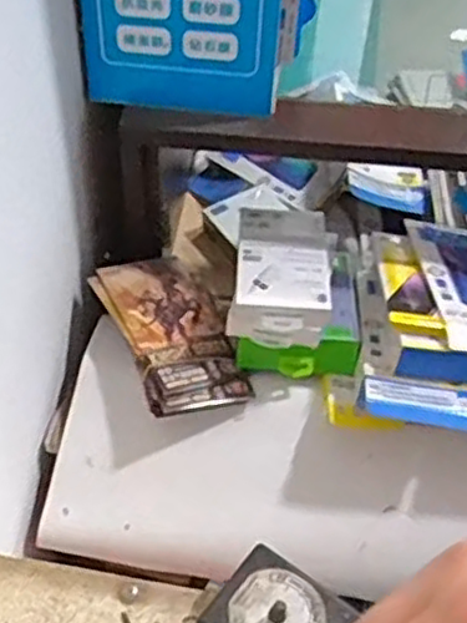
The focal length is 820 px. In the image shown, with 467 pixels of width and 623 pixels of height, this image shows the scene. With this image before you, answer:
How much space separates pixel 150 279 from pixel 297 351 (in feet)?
0.674

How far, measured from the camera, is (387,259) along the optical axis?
1012 mm

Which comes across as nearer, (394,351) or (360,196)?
(394,351)

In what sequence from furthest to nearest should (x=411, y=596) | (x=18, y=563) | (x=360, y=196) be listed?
(x=360, y=196)
(x=18, y=563)
(x=411, y=596)

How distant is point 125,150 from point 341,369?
0.363 m

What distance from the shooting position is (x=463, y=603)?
0.234m

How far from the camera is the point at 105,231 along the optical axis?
39.14 inches

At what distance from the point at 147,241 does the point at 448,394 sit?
39.7 centimetres

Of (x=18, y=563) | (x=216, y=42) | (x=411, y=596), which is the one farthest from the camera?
(x=216, y=42)

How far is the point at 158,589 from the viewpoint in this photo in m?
0.390

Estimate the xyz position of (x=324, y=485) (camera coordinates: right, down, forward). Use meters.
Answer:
(0.102, 0.198, 0.936)

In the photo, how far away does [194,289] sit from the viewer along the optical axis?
103.1cm

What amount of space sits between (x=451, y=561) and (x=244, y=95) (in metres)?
0.754

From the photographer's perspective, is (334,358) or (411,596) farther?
(334,358)

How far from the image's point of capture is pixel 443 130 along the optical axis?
917 mm

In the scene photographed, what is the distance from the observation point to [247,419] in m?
0.952

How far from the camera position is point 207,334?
0.999 metres

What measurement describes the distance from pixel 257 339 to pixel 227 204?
0.336 meters

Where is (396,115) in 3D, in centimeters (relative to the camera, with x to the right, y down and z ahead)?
(17.8, -21.5, 92.5)

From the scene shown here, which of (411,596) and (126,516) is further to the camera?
(126,516)

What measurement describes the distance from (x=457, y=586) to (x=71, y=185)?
30.29 inches

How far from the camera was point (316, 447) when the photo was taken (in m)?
0.954

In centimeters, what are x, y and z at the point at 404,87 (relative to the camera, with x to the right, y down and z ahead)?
(27.1, -35.7, 134.8)
